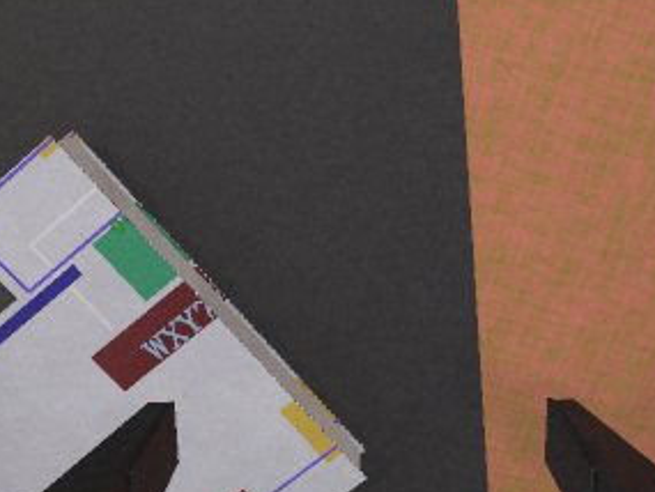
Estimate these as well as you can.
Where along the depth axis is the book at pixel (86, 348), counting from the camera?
About 25.3cm.
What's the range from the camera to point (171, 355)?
Approximately 25.3cm.
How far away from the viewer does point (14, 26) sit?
It's 24.4cm away.
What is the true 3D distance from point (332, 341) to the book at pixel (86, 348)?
Around 9.4cm, point to point.
